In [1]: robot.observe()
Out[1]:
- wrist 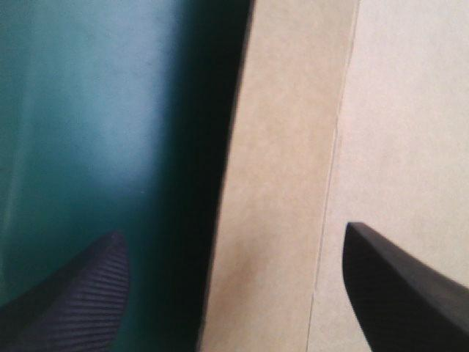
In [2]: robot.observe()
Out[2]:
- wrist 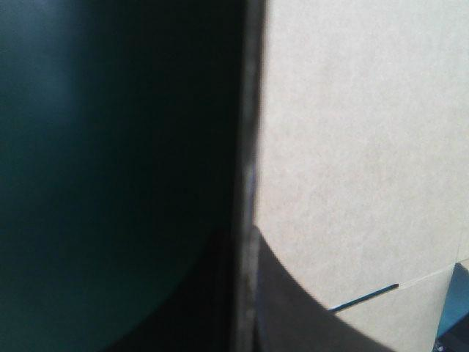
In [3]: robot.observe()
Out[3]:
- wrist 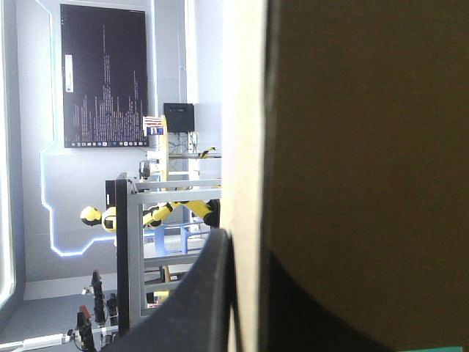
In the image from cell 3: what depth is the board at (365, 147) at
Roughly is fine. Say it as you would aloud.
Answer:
Eight centimetres
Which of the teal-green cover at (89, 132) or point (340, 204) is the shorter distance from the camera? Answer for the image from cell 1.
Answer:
The teal-green cover at (89, 132)
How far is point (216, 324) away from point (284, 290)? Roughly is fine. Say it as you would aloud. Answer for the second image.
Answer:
Two centimetres
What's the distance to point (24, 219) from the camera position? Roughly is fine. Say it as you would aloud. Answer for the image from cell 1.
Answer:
Fourteen centimetres
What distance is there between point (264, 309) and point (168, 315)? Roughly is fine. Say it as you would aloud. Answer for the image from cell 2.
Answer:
Two centimetres
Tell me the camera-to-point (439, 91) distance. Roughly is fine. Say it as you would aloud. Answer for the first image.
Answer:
Twenty-four centimetres
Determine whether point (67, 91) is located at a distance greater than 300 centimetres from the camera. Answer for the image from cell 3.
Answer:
Yes
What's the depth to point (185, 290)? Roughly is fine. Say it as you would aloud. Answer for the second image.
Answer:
Eight centimetres
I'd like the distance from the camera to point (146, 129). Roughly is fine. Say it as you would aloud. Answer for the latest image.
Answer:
Three hundred ninety-six centimetres
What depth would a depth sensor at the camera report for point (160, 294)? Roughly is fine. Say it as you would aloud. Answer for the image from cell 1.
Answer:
Seventeen centimetres
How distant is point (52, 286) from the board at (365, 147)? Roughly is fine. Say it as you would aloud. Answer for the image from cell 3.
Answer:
Four hundred seventy-six centimetres
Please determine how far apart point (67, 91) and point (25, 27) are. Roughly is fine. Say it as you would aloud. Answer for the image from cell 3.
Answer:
Seventy-six centimetres
